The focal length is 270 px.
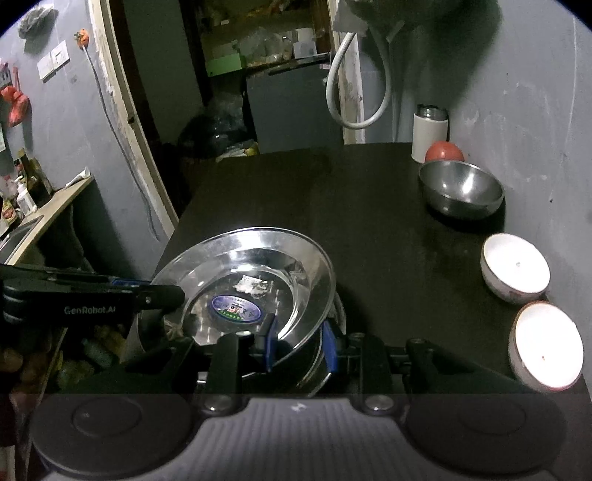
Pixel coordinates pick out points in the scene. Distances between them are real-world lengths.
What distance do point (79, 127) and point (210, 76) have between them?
1.174 meters

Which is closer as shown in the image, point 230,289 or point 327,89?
point 230,289

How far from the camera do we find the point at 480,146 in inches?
13.16

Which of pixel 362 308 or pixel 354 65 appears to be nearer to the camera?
pixel 362 308

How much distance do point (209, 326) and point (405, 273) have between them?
0.674 ft

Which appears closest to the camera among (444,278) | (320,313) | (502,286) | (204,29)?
(320,313)

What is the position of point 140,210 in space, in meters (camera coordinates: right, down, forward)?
(-0.615, -0.166, 0.942)

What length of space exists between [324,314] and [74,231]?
3.837 feet

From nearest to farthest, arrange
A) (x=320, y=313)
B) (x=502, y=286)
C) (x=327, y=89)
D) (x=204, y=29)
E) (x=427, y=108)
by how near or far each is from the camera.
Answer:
(x=320, y=313) → (x=502, y=286) → (x=427, y=108) → (x=327, y=89) → (x=204, y=29)

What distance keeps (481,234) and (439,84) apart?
313 millimetres

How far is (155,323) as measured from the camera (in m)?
0.180

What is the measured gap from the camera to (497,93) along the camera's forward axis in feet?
0.826

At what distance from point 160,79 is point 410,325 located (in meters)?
1.994

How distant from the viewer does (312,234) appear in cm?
35.3

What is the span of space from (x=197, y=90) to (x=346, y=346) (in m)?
2.081

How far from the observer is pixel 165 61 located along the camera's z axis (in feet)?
4.482

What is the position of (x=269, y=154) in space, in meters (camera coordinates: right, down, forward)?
(-0.064, -0.215, 0.575)

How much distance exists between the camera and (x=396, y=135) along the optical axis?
741mm

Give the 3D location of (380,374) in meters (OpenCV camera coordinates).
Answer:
(0.023, 0.034, 0.069)

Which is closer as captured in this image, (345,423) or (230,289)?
(345,423)

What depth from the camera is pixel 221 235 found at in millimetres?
241

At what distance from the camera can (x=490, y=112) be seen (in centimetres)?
28.5

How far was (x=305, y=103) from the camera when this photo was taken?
1.020 meters
